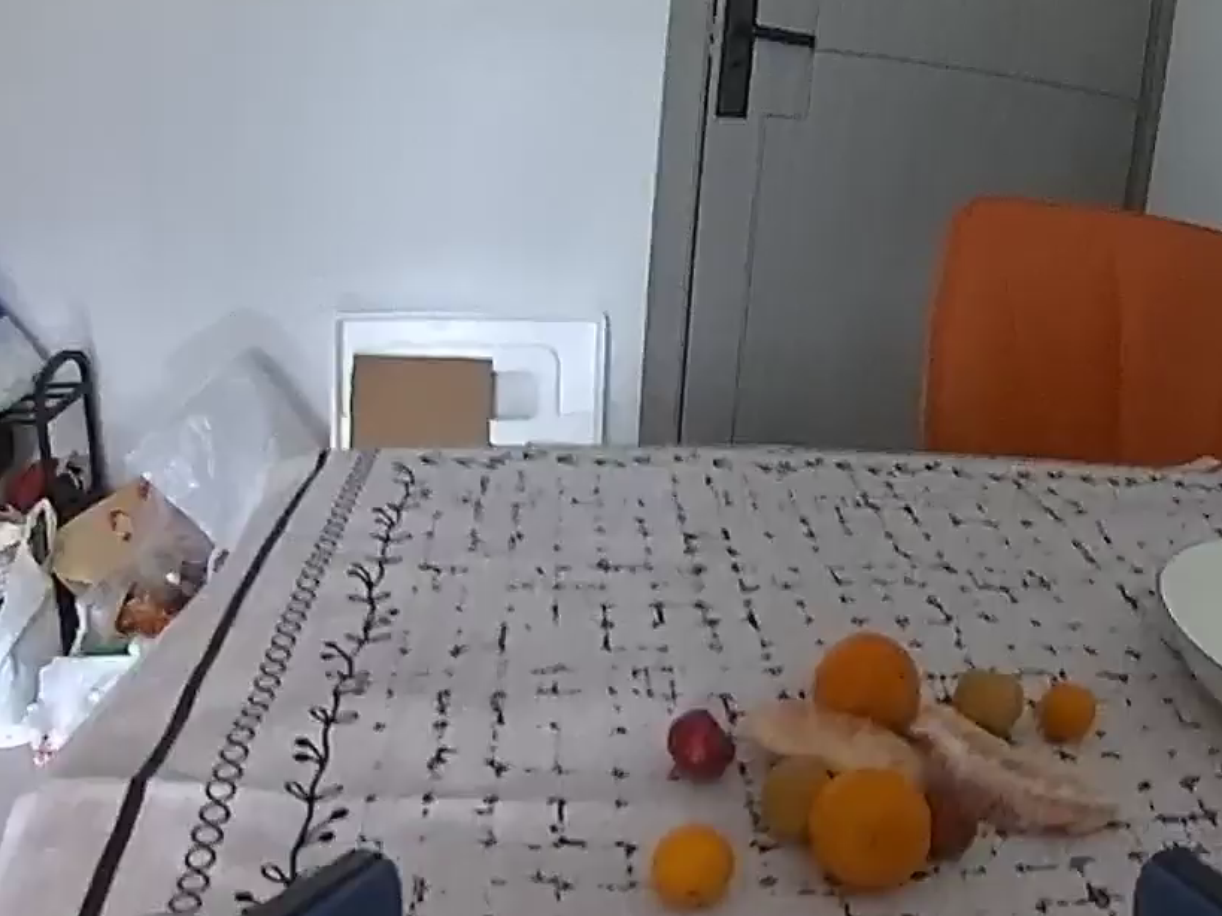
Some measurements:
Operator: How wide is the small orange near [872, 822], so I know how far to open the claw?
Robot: 39 millimetres
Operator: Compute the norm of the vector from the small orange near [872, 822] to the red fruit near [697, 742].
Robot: 79 millimetres
